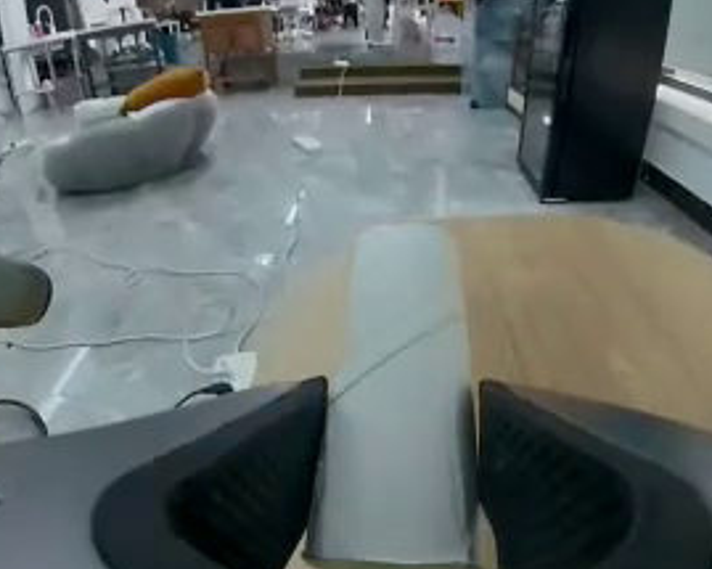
**Question:** Please determine whether point 250,276 is closer to the camera than point 228,382.
[A] Yes [B] No
**Answer:** [B]

**Question:** i need the depth for point 350,19
[A] 3.15 meters [B] 6.39 meters [C] 1.55 meters [D] 12.97 meters
**Answer:** [B]

**Question:** Is point 570,305 at less than 0.52 meters from the camera?
[A] No [B] Yes
**Answer:** [B]

**Question:** What distance separates point 125,197 from the camera?
[A] 1.64 meters [B] 3.43 meters
**Answer:** [A]

**Question:** Tell me the distance from the camera to point 665,194.
[A] 2.29 meters [B] 1.32 meters
**Answer:** [B]

**Question:** Tell me the distance between point 125,197 and point 199,353.
[A] 1.10 meters [B] 0.23 meters [C] 0.50 meters
**Answer:** [A]

**Question:** I'm wondering how far point 665,194 is from point 350,19.
[A] 35.26 meters [B] 20.54 meters [C] 11.97 meters [D] 6.97 meters
**Answer:** [D]

**Question:** Depth to point 199,353, please.
[A] 0.93 meters [B] 0.54 meters
**Answer:** [A]

